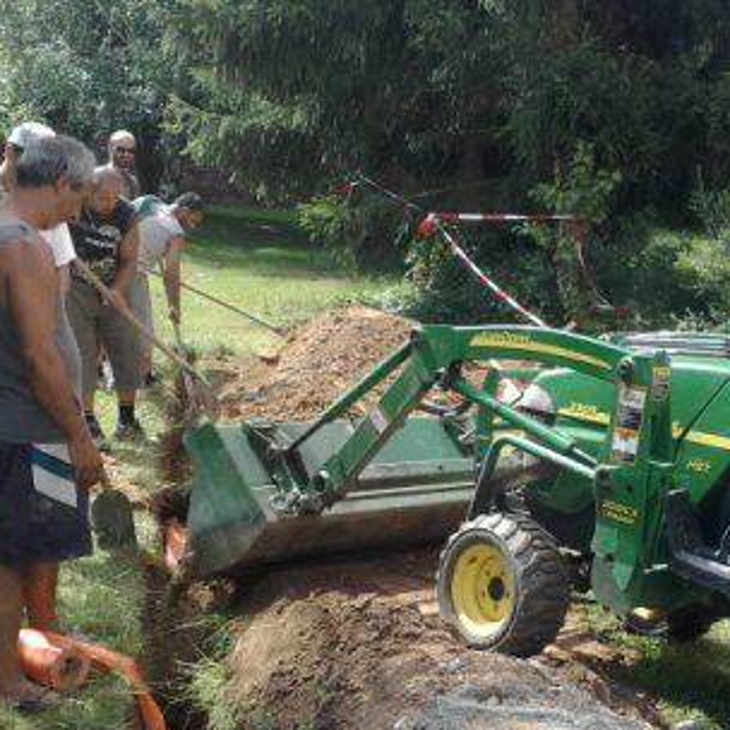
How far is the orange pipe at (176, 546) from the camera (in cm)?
736.1
